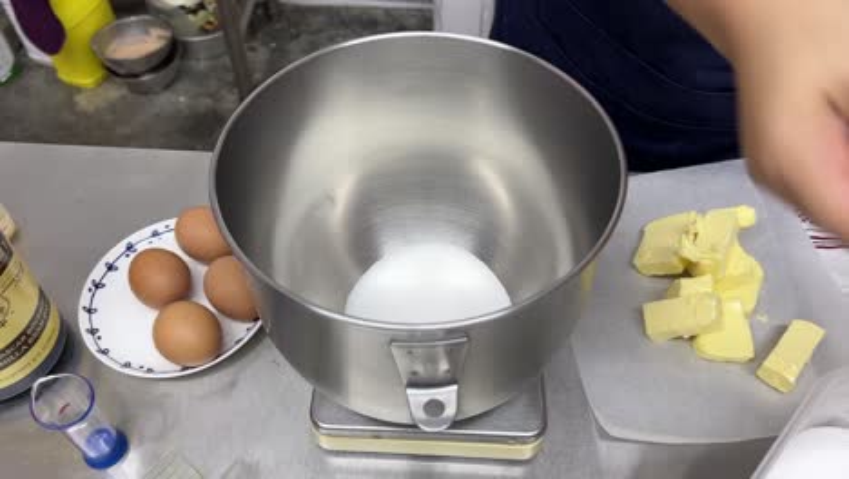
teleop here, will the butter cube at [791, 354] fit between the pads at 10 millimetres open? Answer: no
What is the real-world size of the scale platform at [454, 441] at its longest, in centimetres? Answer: 14.9 centimetres
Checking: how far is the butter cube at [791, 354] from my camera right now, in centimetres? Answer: 82.2 centimetres
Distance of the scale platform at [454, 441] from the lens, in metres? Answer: 0.767 metres
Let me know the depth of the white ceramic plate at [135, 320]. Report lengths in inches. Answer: 33.4 inches
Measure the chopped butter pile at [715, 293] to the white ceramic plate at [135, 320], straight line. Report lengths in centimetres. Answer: 41.6 centimetres
